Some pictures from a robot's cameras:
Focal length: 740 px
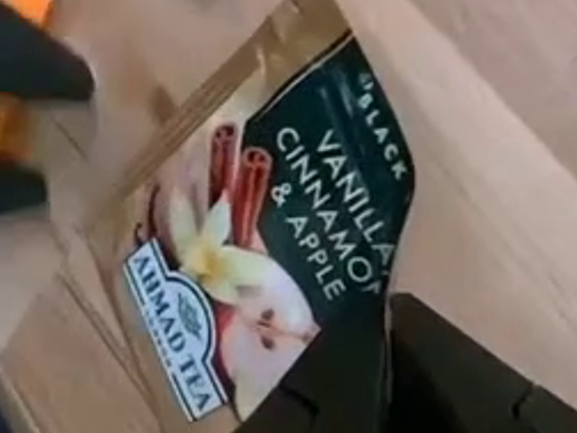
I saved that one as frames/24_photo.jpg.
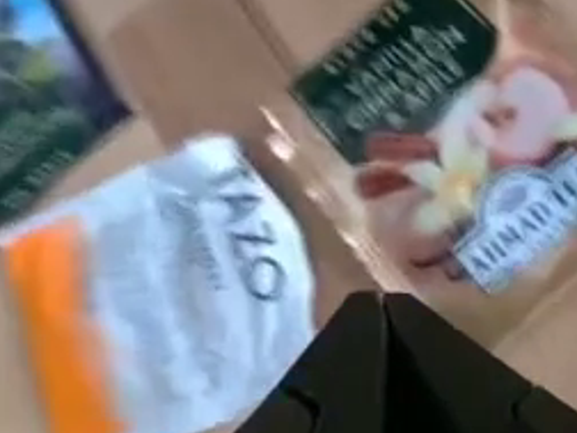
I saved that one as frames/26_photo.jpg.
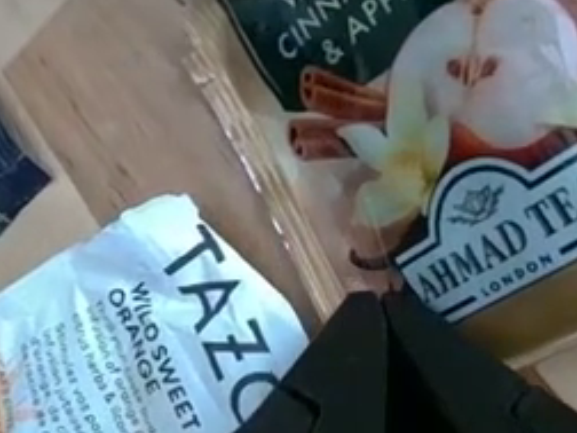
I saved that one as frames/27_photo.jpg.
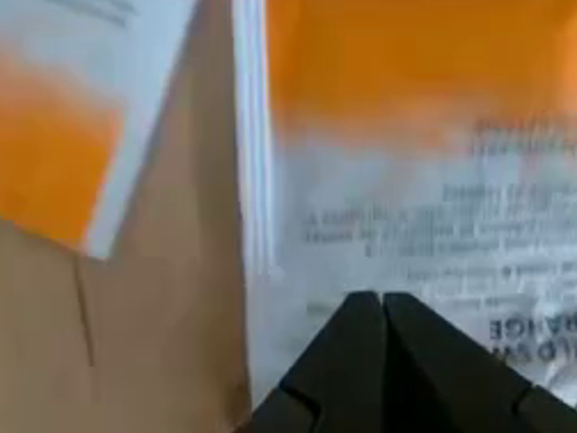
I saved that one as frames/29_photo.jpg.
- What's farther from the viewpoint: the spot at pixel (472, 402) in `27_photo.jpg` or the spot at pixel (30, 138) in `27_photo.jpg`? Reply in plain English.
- Depth comparison of the spot at pixel (472, 402) in `27_photo.jpg` and the spot at pixel (30, 138) in `27_photo.jpg`: the farther is the spot at pixel (30, 138) in `27_photo.jpg`.
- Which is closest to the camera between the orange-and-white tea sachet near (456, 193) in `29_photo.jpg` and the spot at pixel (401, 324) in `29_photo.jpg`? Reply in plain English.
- Between the orange-and-white tea sachet near (456, 193) in `29_photo.jpg` and the spot at pixel (401, 324) in `29_photo.jpg`, the one closer to the camera is the spot at pixel (401, 324) in `29_photo.jpg`.
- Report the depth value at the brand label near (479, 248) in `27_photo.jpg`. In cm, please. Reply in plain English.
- The camera depth at the brand label near (479, 248) in `27_photo.jpg` is 10.5 centimeters.
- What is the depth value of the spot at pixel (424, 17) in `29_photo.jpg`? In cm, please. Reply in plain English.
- The distance from the camera to the spot at pixel (424, 17) in `29_photo.jpg` is 11.7 centimeters.
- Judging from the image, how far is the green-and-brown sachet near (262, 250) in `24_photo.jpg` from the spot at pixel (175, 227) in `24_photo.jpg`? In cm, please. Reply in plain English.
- The green-and-brown sachet near (262, 250) in `24_photo.jpg` and the spot at pixel (175, 227) in `24_photo.jpg` are 2.1 centimeters apart.
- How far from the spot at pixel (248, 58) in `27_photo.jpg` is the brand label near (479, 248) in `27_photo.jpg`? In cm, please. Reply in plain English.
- A string stretched from the brand label near (479, 248) in `27_photo.jpg` to the spot at pixel (248, 58) in `27_photo.jpg` would measure 4.9 centimeters.
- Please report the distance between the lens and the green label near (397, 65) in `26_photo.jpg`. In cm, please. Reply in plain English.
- Along the camera's viewing axis, the green label near (397, 65) in `26_photo.jpg` is 16.5 centimeters out.
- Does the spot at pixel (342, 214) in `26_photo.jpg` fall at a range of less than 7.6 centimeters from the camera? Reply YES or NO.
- NO
